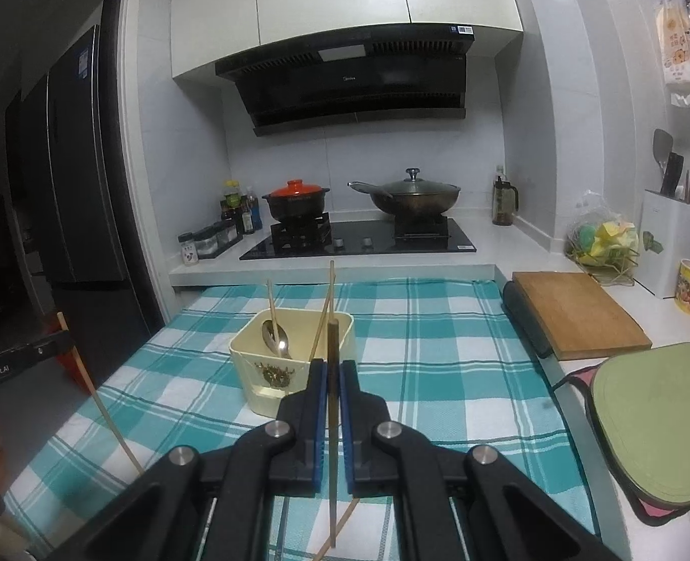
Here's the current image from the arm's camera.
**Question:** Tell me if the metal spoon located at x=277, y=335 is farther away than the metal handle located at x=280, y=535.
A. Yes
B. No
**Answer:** A

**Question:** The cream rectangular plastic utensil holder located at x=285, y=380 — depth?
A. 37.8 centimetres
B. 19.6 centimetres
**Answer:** A

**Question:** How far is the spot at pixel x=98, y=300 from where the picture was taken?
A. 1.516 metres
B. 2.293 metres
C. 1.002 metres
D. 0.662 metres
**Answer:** C

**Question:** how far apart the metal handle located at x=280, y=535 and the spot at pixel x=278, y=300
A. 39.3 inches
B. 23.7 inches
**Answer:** B

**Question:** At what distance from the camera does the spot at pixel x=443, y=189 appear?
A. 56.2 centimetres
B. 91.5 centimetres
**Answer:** B

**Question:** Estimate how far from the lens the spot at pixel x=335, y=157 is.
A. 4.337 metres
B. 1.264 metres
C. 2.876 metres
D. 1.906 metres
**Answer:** B

